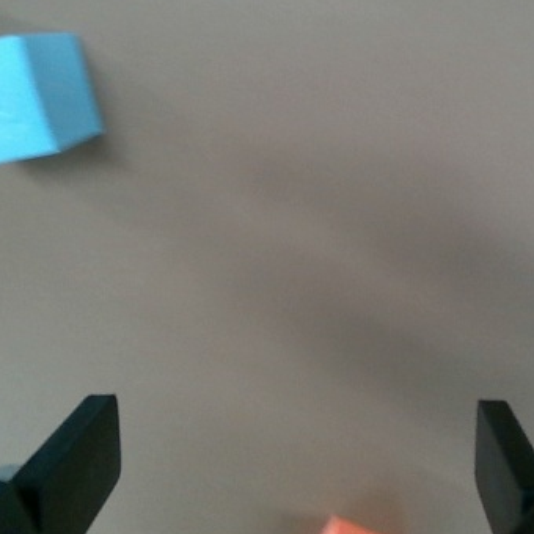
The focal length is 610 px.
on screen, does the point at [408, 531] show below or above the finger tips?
below
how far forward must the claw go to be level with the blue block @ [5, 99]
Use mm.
156 millimeters
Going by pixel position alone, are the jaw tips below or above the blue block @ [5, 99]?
below
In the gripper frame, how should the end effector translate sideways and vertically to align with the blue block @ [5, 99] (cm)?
15.9 centimeters to the left, 8.8 centimeters up
